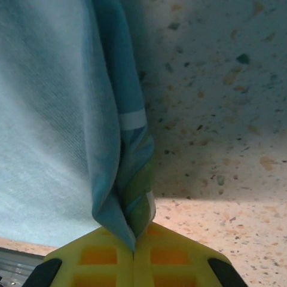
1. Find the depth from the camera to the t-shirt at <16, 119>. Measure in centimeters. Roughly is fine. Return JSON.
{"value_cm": 8}
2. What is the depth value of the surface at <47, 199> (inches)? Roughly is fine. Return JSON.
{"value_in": 4}
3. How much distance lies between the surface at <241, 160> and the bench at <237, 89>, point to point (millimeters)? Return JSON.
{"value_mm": 25}
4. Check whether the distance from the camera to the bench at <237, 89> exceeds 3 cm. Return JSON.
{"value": true}
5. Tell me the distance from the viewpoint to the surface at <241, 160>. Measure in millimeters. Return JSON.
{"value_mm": 74}
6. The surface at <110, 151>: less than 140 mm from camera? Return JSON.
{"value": true}
